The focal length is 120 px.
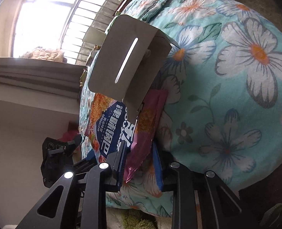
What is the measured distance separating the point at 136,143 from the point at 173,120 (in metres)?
0.04

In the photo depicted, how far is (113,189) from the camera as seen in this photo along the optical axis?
0.06 metres

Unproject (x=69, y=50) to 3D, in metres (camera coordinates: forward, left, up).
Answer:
(1.775, 1.419, 1.284)

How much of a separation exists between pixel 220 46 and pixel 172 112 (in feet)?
0.23

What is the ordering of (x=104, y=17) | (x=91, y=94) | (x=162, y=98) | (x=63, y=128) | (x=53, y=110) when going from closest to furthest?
(x=162, y=98), (x=91, y=94), (x=53, y=110), (x=63, y=128), (x=104, y=17)

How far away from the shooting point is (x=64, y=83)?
127.5 centimetres

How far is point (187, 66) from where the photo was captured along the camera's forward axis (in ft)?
0.30

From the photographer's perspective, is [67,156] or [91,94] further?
[91,94]

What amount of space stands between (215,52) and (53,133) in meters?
1.77

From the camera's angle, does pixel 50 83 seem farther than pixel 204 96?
Yes

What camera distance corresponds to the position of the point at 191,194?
4.9cm

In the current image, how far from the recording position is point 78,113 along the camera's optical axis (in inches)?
51.73

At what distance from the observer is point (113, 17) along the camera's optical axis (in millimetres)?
1581

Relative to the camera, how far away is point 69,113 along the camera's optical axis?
48.87 inches

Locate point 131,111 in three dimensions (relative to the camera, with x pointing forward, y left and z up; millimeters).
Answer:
(109, 9, 3)

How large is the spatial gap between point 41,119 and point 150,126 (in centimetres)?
156.3

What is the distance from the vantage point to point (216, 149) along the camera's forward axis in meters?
0.06

